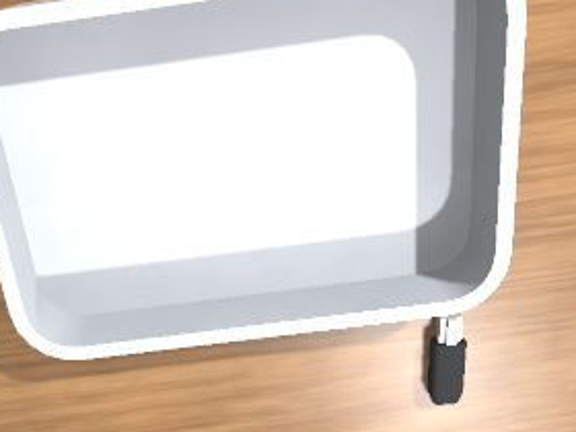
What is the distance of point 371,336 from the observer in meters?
0.40

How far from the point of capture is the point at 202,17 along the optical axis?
0.33 meters

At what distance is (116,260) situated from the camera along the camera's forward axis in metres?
0.36

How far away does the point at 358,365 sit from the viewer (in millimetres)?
405

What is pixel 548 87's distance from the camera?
366mm

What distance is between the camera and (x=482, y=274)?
358mm
